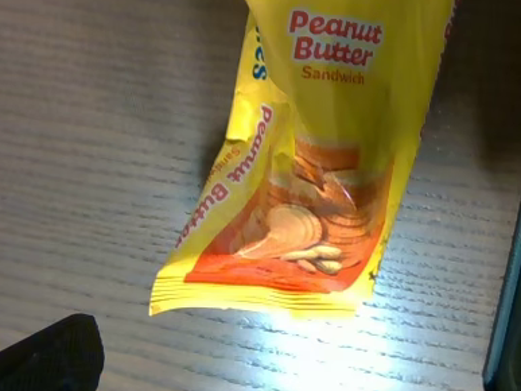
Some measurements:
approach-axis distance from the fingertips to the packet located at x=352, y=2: 31 mm
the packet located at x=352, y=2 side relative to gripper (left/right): Right
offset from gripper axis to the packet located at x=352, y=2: 11 mm right, 66 mm up
